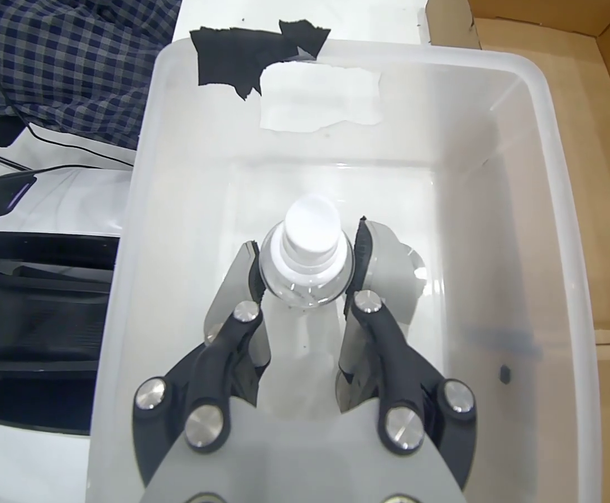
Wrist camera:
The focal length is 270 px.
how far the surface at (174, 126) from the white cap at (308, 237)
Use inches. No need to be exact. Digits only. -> 4
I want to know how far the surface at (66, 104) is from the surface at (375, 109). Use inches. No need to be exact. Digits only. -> 19
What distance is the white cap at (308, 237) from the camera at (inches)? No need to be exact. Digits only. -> 3
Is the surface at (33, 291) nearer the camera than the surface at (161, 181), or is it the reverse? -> surface at (161, 181)
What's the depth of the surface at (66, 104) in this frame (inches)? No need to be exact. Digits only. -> 15
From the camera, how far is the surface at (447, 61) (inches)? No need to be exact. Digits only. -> 5
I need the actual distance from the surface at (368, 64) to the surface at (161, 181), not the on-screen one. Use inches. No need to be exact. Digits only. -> 5
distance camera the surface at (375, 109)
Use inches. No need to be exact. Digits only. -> 6
